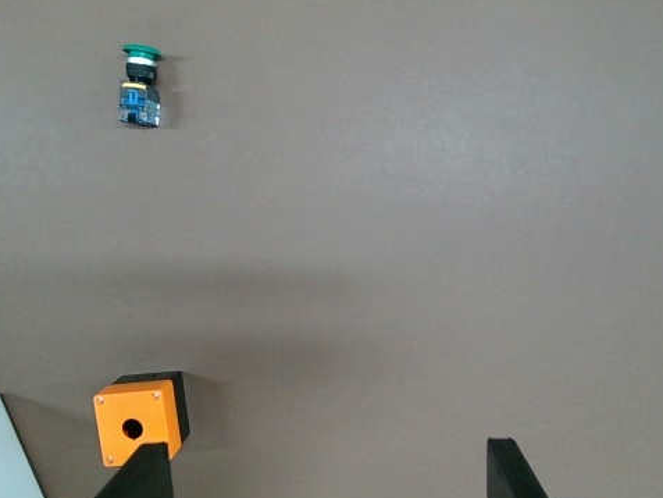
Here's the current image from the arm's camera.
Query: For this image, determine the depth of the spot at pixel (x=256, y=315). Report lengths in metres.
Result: 0.61 m
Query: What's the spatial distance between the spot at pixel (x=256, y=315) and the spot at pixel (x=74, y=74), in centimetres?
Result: 33 cm
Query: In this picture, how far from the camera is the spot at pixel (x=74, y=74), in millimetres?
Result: 596 mm
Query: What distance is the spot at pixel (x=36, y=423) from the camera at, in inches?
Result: 25 in
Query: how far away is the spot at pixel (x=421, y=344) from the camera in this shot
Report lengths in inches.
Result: 24 in
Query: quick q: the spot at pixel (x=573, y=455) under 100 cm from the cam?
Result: yep
